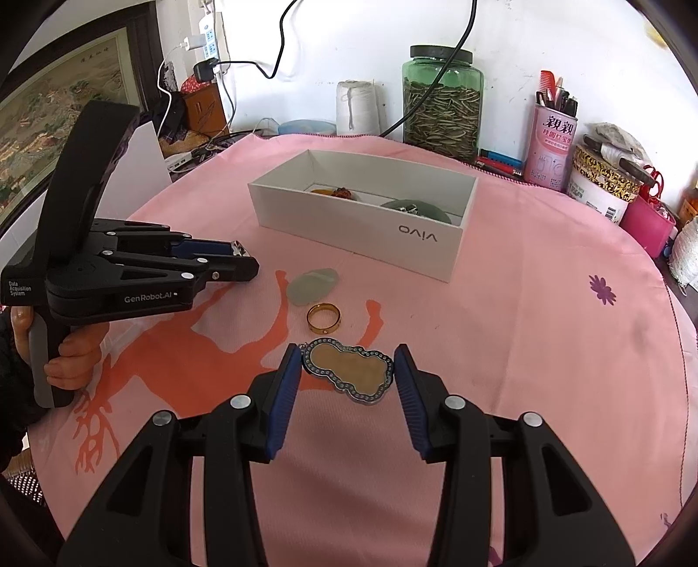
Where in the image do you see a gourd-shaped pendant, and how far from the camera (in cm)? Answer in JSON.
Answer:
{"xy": [349, 371], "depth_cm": 11.8}

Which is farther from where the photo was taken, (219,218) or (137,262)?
(219,218)

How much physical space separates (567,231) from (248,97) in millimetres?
696

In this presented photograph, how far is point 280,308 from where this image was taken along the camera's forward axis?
17.8 cm

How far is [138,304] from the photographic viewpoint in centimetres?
9.8

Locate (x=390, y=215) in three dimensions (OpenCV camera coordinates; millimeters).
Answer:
(28, -45, 168)

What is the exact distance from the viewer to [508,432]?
6.3 cm

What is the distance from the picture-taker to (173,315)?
7.07 inches

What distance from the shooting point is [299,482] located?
10.1cm

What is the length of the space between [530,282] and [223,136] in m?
0.75

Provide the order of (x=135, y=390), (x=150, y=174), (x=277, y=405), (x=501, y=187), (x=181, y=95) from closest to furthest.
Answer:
(x=277, y=405), (x=135, y=390), (x=501, y=187), (x=150, y=174), (x=181, y=95)

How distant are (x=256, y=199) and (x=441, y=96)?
0.25 metres

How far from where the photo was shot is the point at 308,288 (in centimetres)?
18.8

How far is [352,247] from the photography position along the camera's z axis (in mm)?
206

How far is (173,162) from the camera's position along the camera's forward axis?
0.48m

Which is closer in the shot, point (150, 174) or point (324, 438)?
point (324, 438)

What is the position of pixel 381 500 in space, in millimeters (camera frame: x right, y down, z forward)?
(15, 97, 92)

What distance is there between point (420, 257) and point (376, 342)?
0.07 metres
